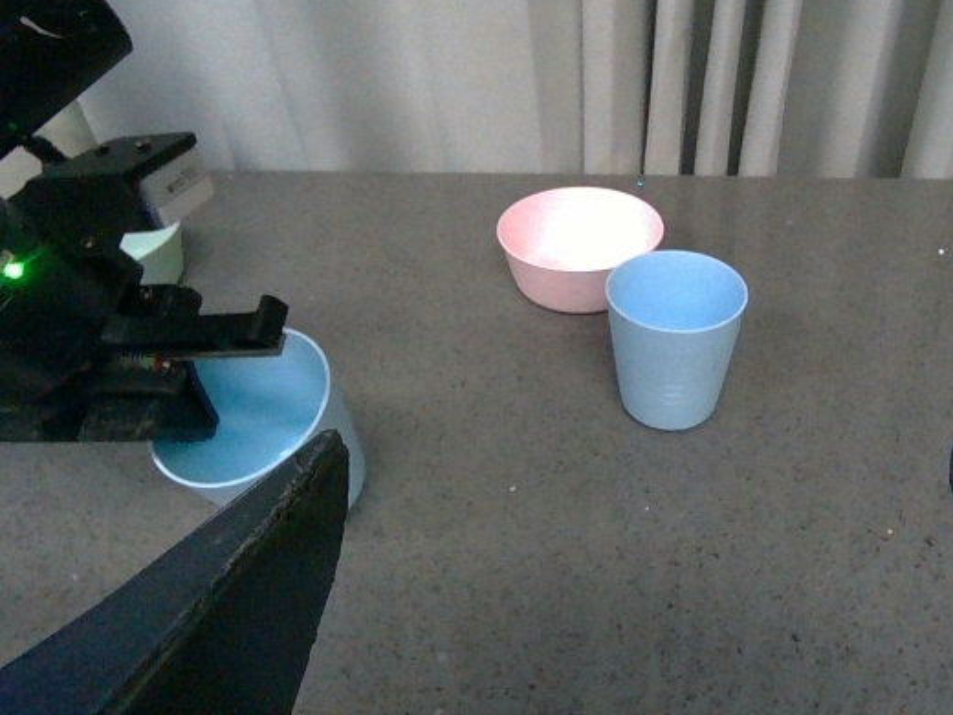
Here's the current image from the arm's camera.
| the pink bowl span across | 11 cm |
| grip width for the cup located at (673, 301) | 6 cm |
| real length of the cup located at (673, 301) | 10 cm |
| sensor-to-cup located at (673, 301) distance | 44 cm |
